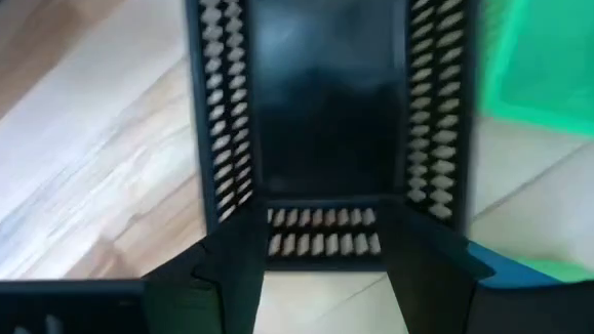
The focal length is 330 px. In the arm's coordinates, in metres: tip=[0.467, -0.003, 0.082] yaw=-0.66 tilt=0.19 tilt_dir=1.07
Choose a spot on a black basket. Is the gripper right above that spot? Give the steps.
Black basket: pixel (329, 123)
Where the gripper would land: (314, 167)
Offset right in the image ≈ 0.009 m
Offset up in the image ≈ 0.026 m
Image right, in the arm's axes = (cos(yaw), sin(yaw)) = (cos(-0.66), sin(-0.66)) = (0.790, -0.613)
Image up, in the arm's axes = (-sin(yaw), cos(yaw)) = (0.613, 0.790)
Move = offset right × image right + offset up × image up = 0.009 × (0.790, -0.613) + 0.026 × (0.613, 0.790) = (0.023, 0.015) m
Target = tip + move = (0.467, -0.003) + (0.023, 0.015) = (0.490, 0.012) m
Distance to move = √(0.023² + 0.015²) = 0.027 m
Lined up (within 0.02 m)? 0.027 ≥ 0.02, so no
